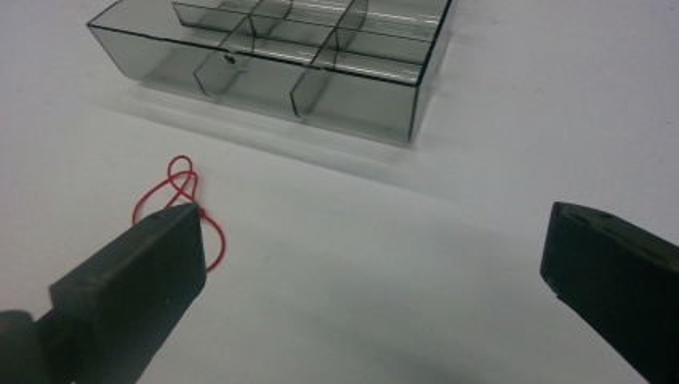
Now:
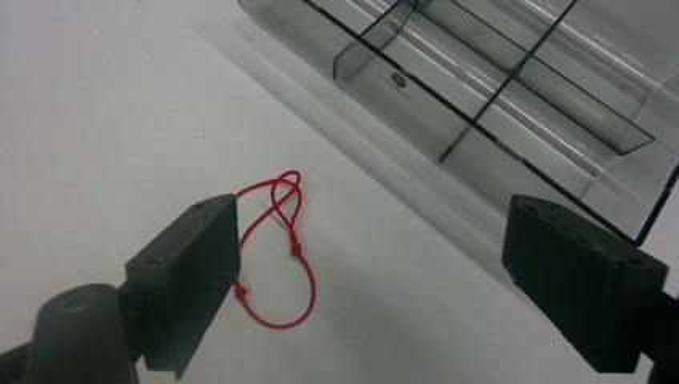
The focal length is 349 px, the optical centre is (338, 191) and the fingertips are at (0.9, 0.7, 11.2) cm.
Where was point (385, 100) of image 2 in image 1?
[252, 97]
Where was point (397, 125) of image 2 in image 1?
[263, 107]
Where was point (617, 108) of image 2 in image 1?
[420, 37]
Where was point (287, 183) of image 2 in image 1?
[185, 173]
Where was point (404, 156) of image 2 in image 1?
[277, 127]
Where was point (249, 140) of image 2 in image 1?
[150, 157]
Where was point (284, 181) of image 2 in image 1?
[182, 173]
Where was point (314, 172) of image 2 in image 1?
[206, 160]
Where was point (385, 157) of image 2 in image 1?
[262, 133]
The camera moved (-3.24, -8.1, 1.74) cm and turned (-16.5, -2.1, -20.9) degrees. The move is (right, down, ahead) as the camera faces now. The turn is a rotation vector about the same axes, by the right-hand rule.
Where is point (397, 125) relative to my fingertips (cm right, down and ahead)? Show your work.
In image 1: (263, 107)
Lens distortion: small
Without the rotation = (263, 107) rotated by (16.5, 2.1, 20.9) degrees = (326, -31)
Parallax in y = -31 - 125 = -156 px
Pixels from centre = -31 - 191 = -222 px
Depth = (focal length * move down - pixels from centre * move ahead) / parallax = (349 * (-8.1) - (-222) * 1.74) / (-156) = (-2826.9 - (-386.28)) / (-156) = -2440.62 / (-156) = 15.6 cm
Right of the camera = (x - centre x) * depth / focal length = (397 - 338) * 15.6 / 349 = 2.6 cm
Down from the camera = (y - centre y) * depth / focal length = (125 - 191) * 15.6 / 349 = -3.0 cm
Offset = (right, down, depth) - fingertips = (2.6, -3.0, 15.6) - (0.9, 0.7, 11.2) = (1.7, -3.7, 4.4) cm
Between the fingers? no
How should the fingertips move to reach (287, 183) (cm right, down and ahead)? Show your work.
In image 1: (185, 173)
Lens distortion: small
Without the rotation = (185, 173) rotated by (16.5, 2.1, 20.9) degrees = (225, 15)
Parallax in y = 15 - 183 = -168 px
Pixels from centre = 15 - 191 = -176 px
Depth = (focal length * move down - pixels from centre * move ahead) / parallax = (349 * (-8.1) - (-176) * 1.74) / (-168) = (-2826.9 - (-306.24)) / (-168) = -2520.66 / (-168) = 15.0 cm
Right of the camera = (x - centre x) * depth / focal length = (287 - 338) * 15.0 / 349 = -2.2 cm
Down from the camera = (y - centre y) * depth / focal length = (183 - 191) * 15.0 / 349 = -0.3 cm
Offset = (right, down, depth) - fingertips = (-2.2, -0.3, 15.0) - (0.9, 0.7, 11.2) = (-3.1, -1.0, 3.8) cm
Between the fingers? no
